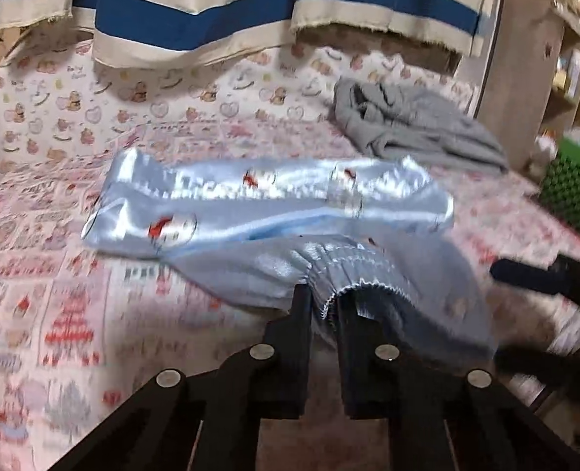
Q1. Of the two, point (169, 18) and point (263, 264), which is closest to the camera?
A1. Point (263, 264).

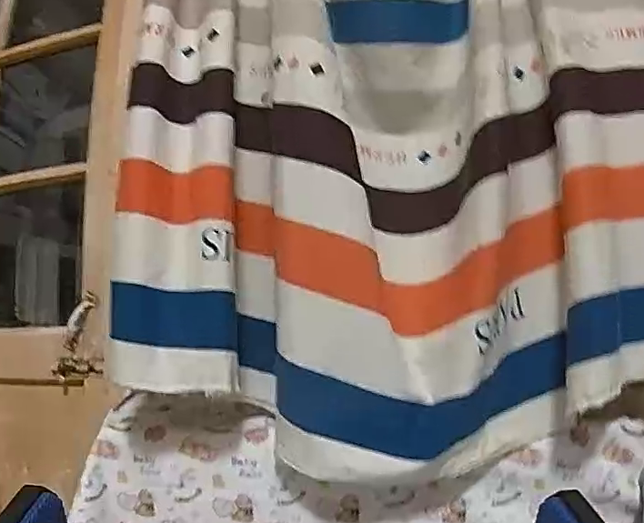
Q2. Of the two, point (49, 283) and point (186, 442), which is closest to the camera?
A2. Point (186, 442).

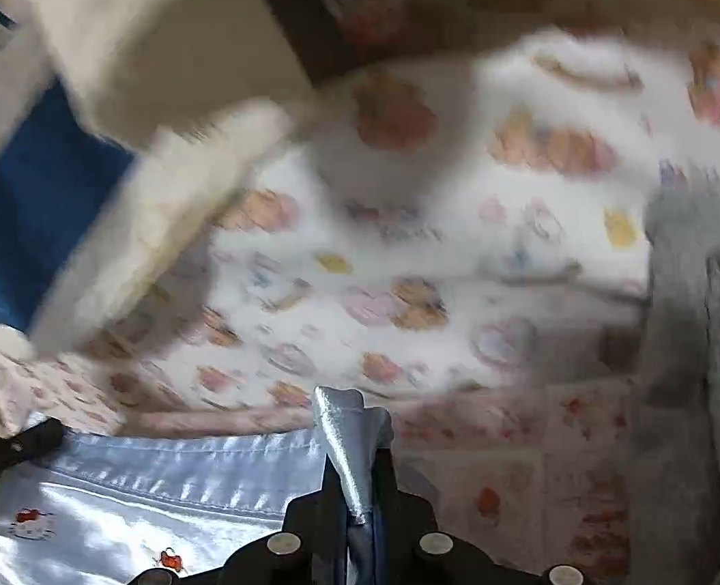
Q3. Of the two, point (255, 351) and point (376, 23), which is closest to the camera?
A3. Point (376, 23).

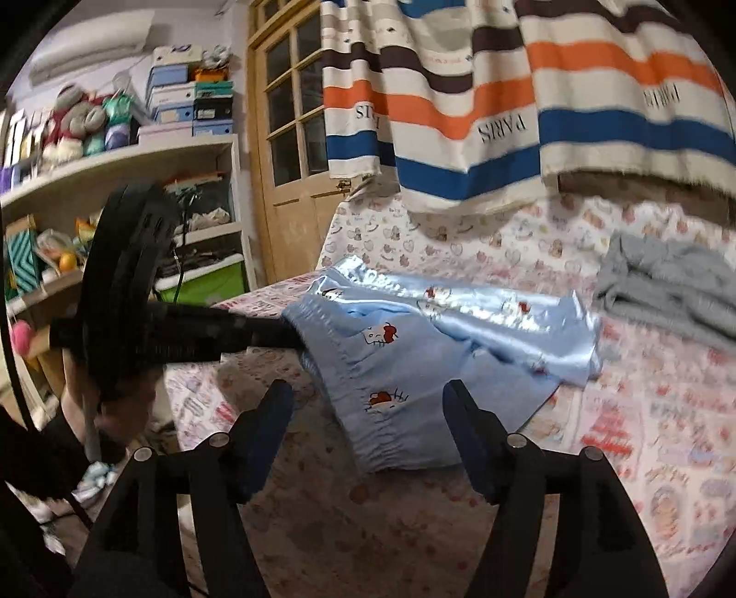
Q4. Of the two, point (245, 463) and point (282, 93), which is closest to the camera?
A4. Point (245, 463).

